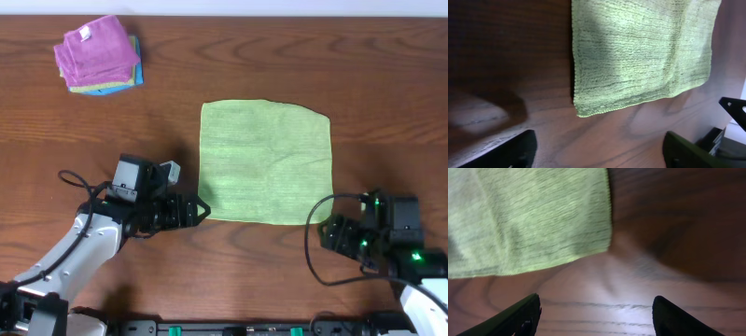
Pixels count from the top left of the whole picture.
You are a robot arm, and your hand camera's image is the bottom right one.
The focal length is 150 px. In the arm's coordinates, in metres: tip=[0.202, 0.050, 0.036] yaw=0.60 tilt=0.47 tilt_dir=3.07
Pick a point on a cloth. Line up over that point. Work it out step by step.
Cloth: pixel (527, 219)
Spot straight below the gripper: (614, 282)
Gap right in the picture ≈ -0.096 m
Gap up in the picture ≈ 0.057 m
Picture right, in the arm's axes = (cos(yaw), sin(yaw)) = (cos(0.60), sin(0.60)) = (0.825, 0.565)
Picture up, in the arm's axes = (-sin(yaw), cos(yaw)) = (-0.565, 0.825)
Move = gap right * picture right + gap up * picture up = -0.096 * (0.825, 0.565) + 0.057 * (-0.565, 0.825) = (-0.111, -0.007) m
New position = tip + move = (0.202, 0.050) + (-0.111, -0.007) = (0.091, 0.043) m
Length of the move = sqrt((-0.111)^2 + (-0.007)^2) = 0.111 m
Lined up already (within 0.02 m)? 0.111 >= 0.02, so no
